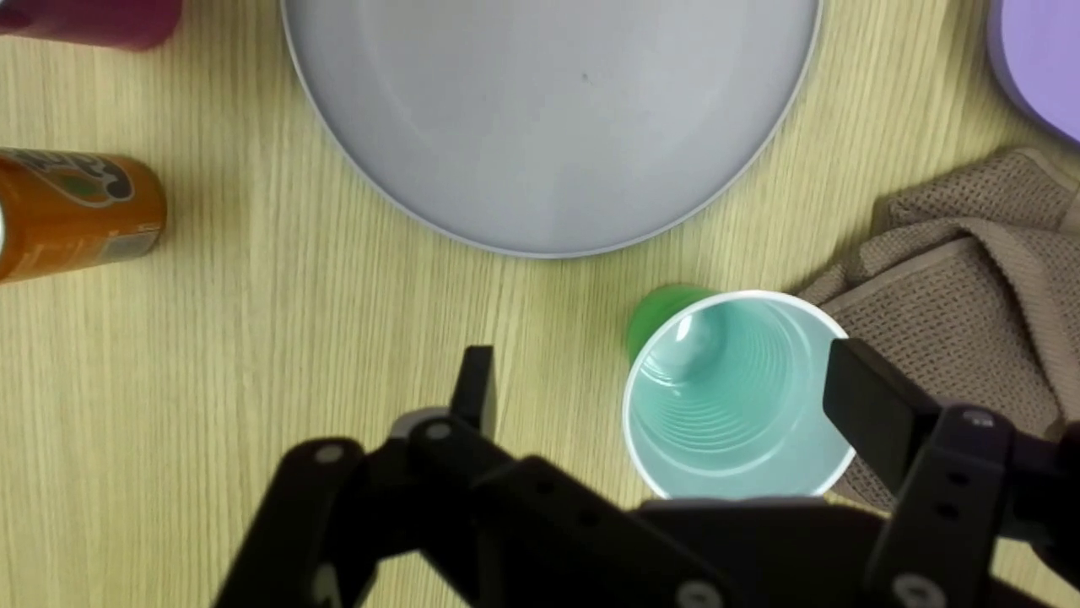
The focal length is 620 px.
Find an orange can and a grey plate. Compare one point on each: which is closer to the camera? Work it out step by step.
Orange can: at (80, 199), depth ≈ 27.2 cm
Grey plate: at (549, 121), depth ≈ 32.5 cm
Comparison: 27.2 < 32.5
Closer: orange can
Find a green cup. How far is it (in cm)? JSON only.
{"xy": [732, 437], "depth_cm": 31.3}
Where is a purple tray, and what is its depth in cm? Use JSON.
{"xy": [1033, 30], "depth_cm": 31.5}
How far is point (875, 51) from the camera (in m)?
0.322
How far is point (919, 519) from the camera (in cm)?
8.5
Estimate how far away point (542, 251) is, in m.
0.337
